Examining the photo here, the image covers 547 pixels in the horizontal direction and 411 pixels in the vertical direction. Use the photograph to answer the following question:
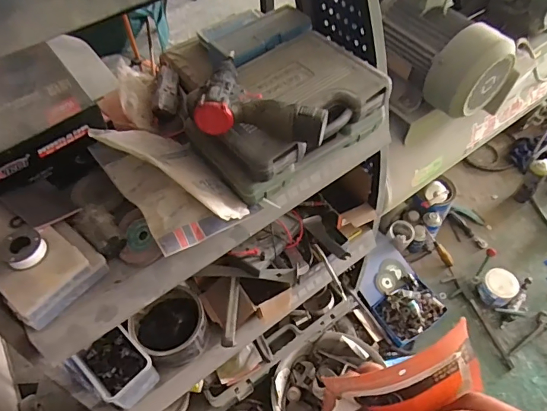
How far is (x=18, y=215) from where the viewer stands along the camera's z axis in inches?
25.03

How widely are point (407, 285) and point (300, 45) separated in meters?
0.97

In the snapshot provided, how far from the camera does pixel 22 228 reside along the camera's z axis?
62.7 cm

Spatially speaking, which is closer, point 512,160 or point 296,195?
point 296,195

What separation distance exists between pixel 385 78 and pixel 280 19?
0.27 meters

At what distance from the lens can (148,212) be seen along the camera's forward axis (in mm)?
656

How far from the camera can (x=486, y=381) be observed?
133.4 centimetres

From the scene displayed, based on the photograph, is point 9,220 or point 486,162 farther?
point 486,162

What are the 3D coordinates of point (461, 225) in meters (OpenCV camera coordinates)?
(0.740, 0.078, 1.690)

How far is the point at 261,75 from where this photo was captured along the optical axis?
29.65 inches

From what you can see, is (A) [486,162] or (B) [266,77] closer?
(B) [266,77]

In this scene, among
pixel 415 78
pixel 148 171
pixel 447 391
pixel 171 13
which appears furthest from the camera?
pixel 171 13

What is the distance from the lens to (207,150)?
74.8 cm

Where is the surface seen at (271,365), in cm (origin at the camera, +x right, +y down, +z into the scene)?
(-0.6, 45.1, 121.2)

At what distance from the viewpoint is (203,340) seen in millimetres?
927

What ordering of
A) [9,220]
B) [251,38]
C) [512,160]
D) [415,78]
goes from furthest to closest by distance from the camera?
1. [512,160]
2. [415,78]
3. [251,38]
4. [9,220]

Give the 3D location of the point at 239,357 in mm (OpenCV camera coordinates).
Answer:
(-94, 427, 1207)

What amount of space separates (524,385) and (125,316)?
1264 millimetres

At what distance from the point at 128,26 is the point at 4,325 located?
142.2 centimetres

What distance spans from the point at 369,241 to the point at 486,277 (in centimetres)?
60.8

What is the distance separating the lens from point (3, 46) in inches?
18.46

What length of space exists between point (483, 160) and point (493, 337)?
0.81 m

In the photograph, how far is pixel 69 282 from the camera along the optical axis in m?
0.59
